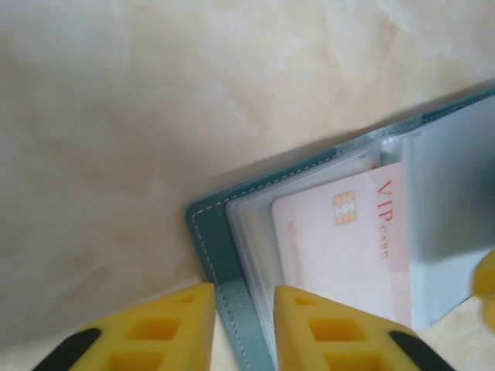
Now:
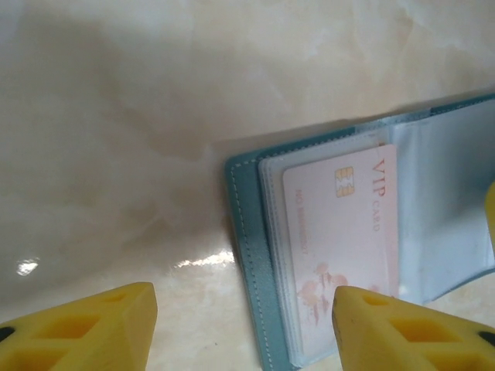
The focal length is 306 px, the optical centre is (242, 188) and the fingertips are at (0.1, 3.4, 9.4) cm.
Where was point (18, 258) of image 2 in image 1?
out of view
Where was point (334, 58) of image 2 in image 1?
[306, 71]
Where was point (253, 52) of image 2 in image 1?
[206, 68]
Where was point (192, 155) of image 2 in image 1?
[140, 190]
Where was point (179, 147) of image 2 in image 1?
[122, 184]
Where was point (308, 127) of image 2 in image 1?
[282, 153]
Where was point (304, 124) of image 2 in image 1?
[276, 150]
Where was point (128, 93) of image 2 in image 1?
[52, 123]
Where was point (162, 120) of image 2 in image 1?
[99, 154]
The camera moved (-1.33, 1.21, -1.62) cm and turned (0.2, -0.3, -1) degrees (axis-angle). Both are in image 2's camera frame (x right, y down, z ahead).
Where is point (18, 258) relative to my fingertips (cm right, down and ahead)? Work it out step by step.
Same point in image 1: out of view, so can't triangulate
Depth by eye ≈ 9.5 cm
Right of the camera = (x - centre x) × depth / focal length = (18 - 242) × 9.5 / 306 = -7.0 cm
Down from the camera = (y - centre y) × depth / focal length = (258 - 188) × 9.5 / 306 = 2.2 cm
From the fingertips = (right, down, depth) - fingertips = (-7.0, 2.2, 9.5) - (0.1, 3.4, 9.4) = (-7.1, -1.2, 0.1) cm
Is that point where the fingertips would close? no
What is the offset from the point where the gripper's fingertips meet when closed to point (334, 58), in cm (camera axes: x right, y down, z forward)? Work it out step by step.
Same point in image 1: (306, 71)
Lens distortion: small
Without the rotation = (306, 71) rotated by (-0.2, 0.3, 1) degrees = (310, 73)
Disparity in x = 310 - 334 = -24 px
Pixels from centre = 310 - 242 = 68 px
Depth = (focal length × move right - pixels from centre × move ahead) / disparity = (306 × (-1.33) - 68 × (-1.62)) / (-24) = (-406.98 - (-110.16)) / (-24) = -296.82 / (-24) = 12.4 cm
Right of the camera = (x - centre x) × depth / focal length = (334 - 242) × 12.4 / 306 = 3.7 cm
Down from the camera = (y - centre y) × depth / focal length = (58 - 188) × 12.4 / 306 = -5.3 cm
From the fingertips = (right, down, depth) - fingertips = (3.7, -5.3, 12.4) - (0.1, 3.4, 9.4) = (3.6, -8.7, 3.0) cm
Is that point where the fingertips would close? no
